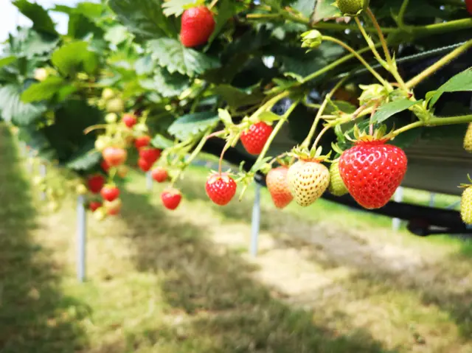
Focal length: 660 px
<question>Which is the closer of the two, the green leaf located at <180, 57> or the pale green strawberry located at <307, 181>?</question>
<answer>The pale green strawberry</answer>
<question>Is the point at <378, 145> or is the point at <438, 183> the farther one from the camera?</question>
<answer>The point at <438, 183></answer>
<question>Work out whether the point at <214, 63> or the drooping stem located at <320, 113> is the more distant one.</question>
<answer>The point at <214, 63></answer>
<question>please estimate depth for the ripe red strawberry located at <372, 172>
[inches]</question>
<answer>15.8 inches</answer>
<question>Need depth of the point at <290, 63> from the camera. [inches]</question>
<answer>21.9 inches</answer>
